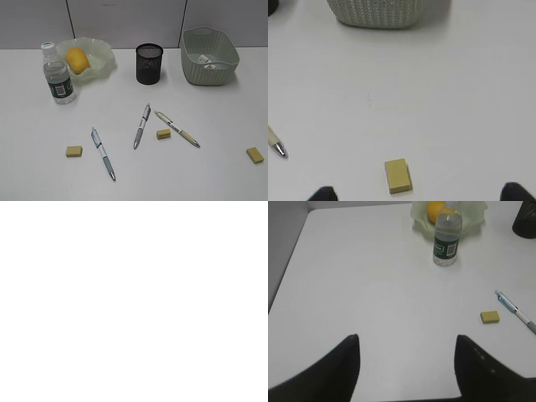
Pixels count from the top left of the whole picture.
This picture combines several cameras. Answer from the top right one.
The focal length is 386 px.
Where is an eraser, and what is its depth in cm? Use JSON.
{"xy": [399, 175], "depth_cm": 37.7}
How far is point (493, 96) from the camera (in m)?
0.457
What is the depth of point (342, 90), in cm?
45.9
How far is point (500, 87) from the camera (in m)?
0.466
